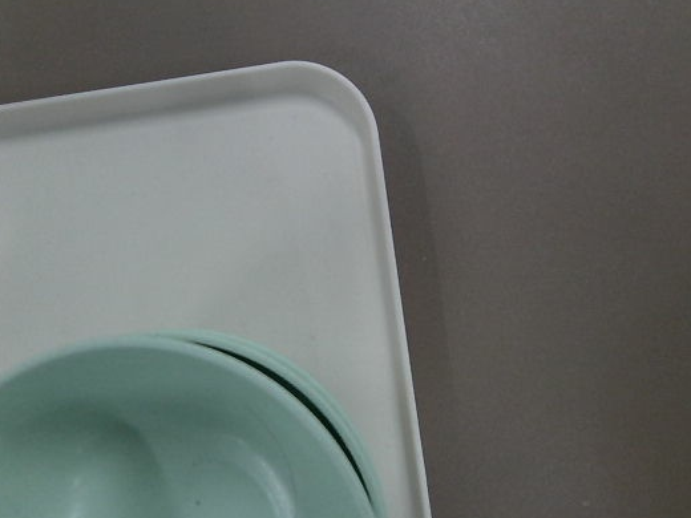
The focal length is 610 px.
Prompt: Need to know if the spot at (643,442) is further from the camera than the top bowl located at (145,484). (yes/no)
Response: yes

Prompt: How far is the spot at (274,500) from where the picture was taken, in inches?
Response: roughly 8.4 in

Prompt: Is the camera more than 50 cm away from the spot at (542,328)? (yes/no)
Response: no

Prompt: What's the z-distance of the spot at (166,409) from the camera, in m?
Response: roughly 0.207 m

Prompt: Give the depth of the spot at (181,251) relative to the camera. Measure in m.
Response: roughly 0.259 m

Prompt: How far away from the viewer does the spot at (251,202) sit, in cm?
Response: roughly 25.9 cm

